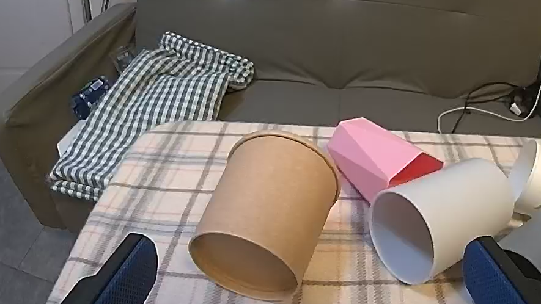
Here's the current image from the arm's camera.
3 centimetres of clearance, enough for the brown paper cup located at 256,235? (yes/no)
no
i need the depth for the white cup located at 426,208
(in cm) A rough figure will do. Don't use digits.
twenty-three centimetres
